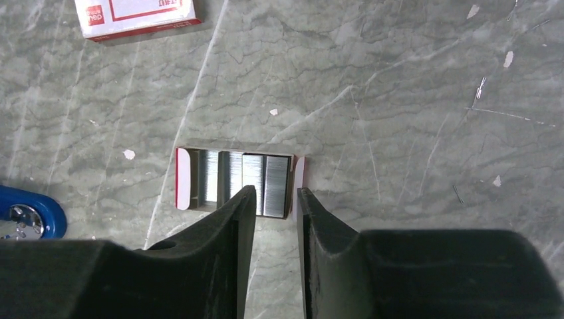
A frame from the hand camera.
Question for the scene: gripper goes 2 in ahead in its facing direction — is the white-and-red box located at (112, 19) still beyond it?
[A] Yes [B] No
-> [A] Yes
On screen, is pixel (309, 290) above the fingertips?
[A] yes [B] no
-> [B] no
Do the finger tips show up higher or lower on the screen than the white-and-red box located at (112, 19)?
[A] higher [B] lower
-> [B] lower
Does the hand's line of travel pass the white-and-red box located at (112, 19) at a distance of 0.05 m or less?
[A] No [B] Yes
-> [A] No
